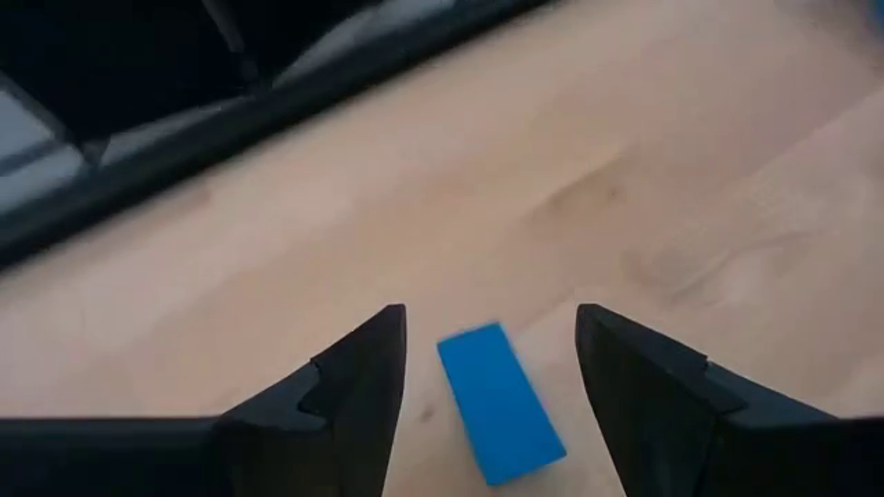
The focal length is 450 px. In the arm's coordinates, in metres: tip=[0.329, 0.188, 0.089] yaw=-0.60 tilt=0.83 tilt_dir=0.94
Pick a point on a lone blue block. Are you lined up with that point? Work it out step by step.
Lone blue block: pixel (500, 402)
Spot straight below the gripper: (466, 391)
Offset right in the image ≈ 0.013 m
Offset up in the image ≈ -0.005 m
Image right, in the arm's axes = (cos(yaw), sin(yaw)) = (cos(-0.60), sin(-0.60)) = (0.825, -0.565)
Image up, in the arm's axes = (-sin(yaw), cos(yaw)) = (0.565, 0.825)
Move = offset right × image right + offset up × image up = 0.013 × (0.825, -0.565) + (-0.005) × (0.565, 0.825) = (0.008, -0.011) m
Target = tip + move = (0.329, 0.188) + (0.008, -0.011) = (0.337, 0.177) m
Distance to move = √(0.008² + (-0.011)²) = 0.014 m
Lined up (within 0.02 m)? 0.014 < 0.02, so yes
